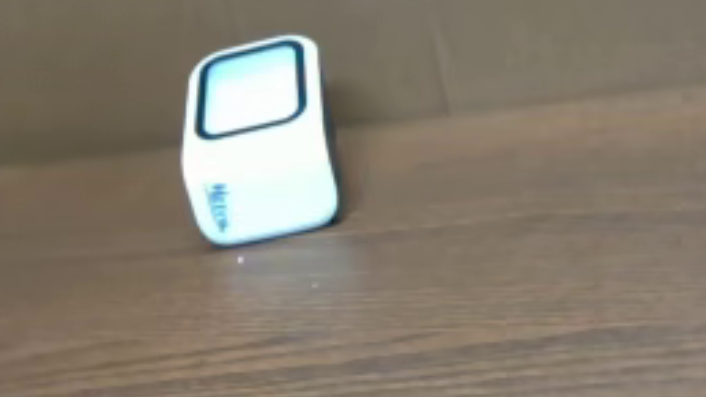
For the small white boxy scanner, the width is 9 cm.
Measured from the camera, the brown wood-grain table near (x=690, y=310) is 39 cm away.
